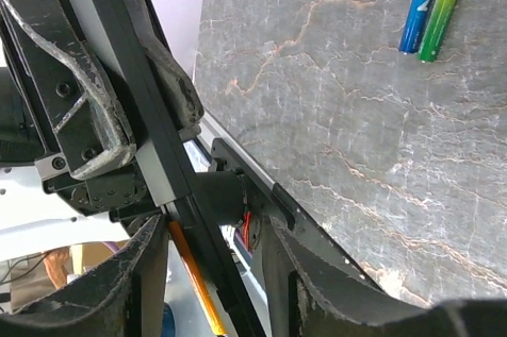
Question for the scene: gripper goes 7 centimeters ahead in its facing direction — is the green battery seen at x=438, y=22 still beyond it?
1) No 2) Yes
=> 2
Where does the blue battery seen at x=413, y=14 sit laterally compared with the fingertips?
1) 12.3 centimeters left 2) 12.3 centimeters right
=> 2
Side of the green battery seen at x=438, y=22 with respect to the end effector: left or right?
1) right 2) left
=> 1
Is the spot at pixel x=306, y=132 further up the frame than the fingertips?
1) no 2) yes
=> 2
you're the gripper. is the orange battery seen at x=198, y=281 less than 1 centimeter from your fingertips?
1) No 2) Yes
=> 1
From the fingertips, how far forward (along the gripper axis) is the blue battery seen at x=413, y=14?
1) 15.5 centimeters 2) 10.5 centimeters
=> 1
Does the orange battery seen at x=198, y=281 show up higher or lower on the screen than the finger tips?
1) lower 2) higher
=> 1
